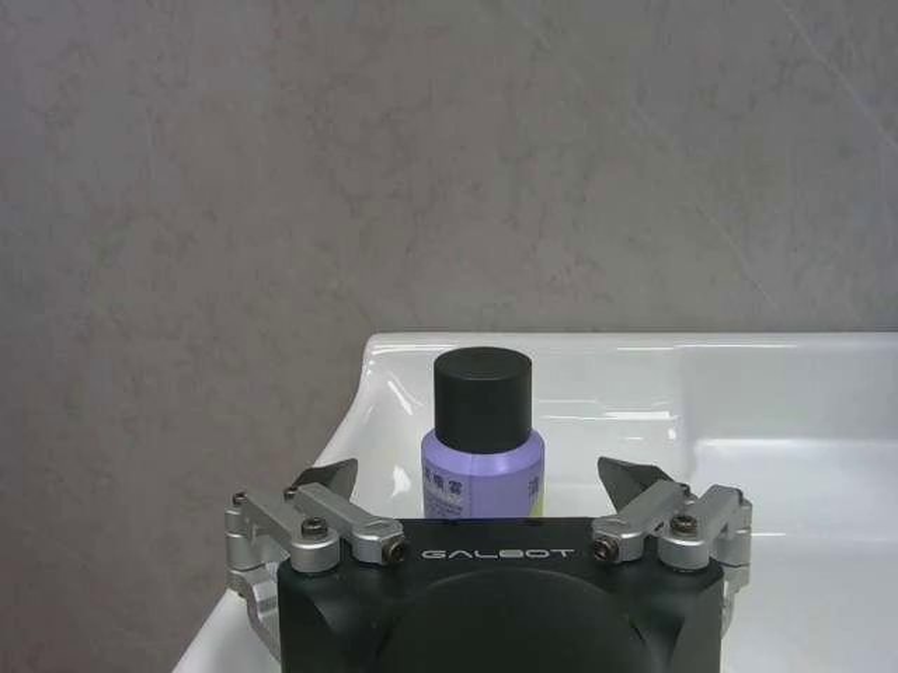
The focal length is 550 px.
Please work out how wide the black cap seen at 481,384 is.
32 mm wide.
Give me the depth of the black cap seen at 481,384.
Roughly 174 mm.
